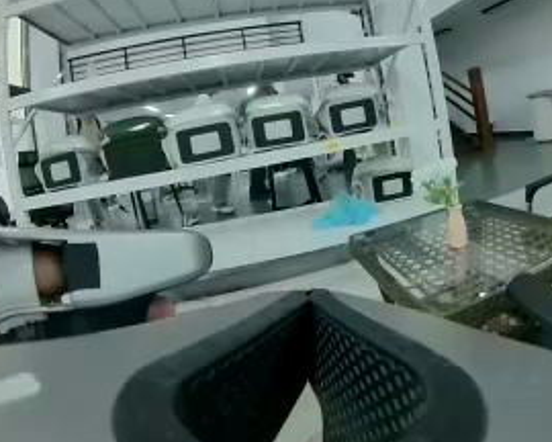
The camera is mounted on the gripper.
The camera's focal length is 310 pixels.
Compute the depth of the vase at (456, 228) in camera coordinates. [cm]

About 87.6 cm from the camera.

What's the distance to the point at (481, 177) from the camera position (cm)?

That's 296.1 cm.

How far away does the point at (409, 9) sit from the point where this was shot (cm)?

Depth: 121.4 cm.

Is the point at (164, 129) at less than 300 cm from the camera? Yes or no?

yes

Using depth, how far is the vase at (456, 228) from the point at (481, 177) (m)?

Approximately 2.727 m.

